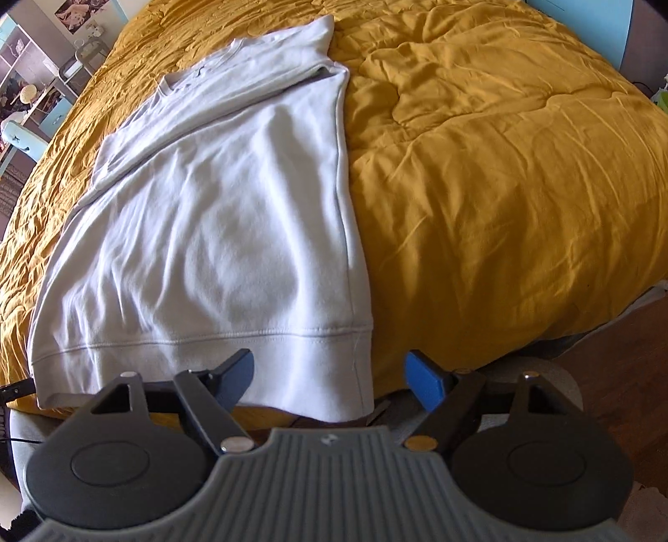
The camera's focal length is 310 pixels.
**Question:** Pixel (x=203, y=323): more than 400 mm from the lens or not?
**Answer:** no

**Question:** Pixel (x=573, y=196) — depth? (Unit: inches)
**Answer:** 5.7 in

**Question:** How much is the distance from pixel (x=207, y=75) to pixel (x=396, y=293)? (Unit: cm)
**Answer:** 50.7 cm

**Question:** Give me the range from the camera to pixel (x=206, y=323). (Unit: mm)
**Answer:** 197 mm

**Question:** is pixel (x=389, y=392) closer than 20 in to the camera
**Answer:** yes

